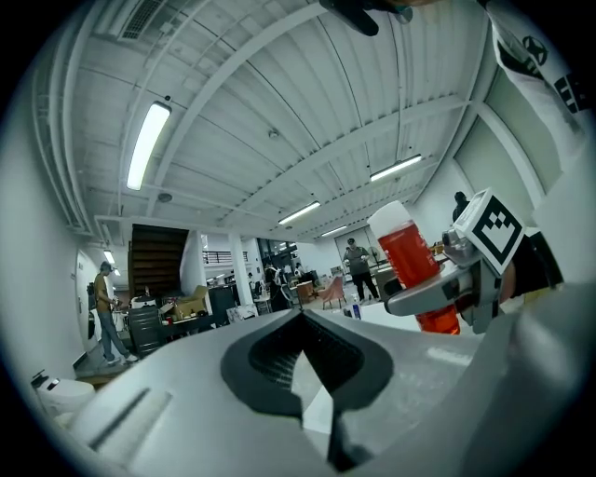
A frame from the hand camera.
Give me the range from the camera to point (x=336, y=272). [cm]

Looks like 477.4 cm.

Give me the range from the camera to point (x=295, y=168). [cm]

Looks like 216.0 cm.

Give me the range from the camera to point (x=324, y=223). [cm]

Looks like 505.9 cm.

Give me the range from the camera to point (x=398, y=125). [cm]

Looks like 144.2 cm.

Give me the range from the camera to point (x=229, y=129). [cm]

Looks like 125.9 cm.

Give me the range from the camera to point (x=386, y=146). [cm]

Looks like 207.7 cm.

